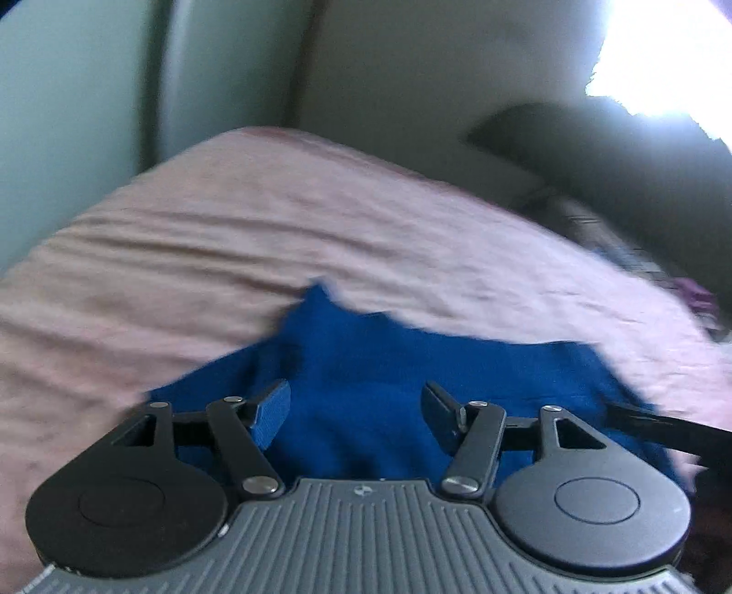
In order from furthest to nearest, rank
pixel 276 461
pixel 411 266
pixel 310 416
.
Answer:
pixel 411 266 → pixel 310 416 → pixel 276 461

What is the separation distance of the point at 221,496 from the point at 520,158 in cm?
145.9

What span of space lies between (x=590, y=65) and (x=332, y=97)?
1089 mm

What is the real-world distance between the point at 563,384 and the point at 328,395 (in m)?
0.216

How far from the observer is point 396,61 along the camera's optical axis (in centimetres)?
108.2

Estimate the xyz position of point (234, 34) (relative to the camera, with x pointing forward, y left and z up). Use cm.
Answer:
(66.1, 34.9, 74.2)

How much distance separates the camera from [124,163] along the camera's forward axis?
581 millimetres

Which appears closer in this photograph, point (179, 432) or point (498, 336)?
point (179, 432)

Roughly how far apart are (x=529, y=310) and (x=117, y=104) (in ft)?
2.680

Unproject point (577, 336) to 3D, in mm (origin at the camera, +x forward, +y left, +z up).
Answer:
(342, -251, -36)

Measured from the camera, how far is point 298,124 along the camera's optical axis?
133.2 centimetres

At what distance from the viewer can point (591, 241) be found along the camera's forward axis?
0.844m

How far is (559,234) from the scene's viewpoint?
101.1 centimetres

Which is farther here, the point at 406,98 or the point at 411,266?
the point at 406,98

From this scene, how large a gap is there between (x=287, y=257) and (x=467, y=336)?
6.73 inches

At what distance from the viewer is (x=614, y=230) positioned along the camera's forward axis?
3.169ft

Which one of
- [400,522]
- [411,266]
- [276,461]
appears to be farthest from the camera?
[411,266]

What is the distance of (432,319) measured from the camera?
28.8 cm

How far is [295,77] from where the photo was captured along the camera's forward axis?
114.6 centimetres

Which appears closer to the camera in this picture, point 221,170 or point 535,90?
point 221,170

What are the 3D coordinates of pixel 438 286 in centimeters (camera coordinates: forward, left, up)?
(32.8, -7.4, 2.0)

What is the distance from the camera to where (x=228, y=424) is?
83 mm

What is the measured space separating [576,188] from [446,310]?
1297 millimetres
